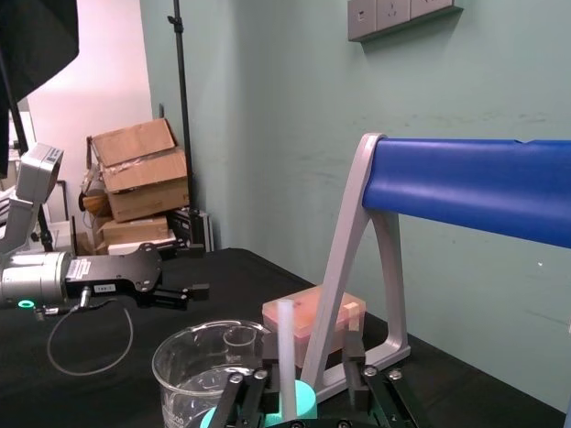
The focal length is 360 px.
The distance between the camera and the surface at 388,157 comes out to 338 millimeters.
The distance between the camera and the surface at 82,234 comes out to 2334 millimeters.
The distance between the camera and the surface at 361,148 comes out to 360 millimeters.
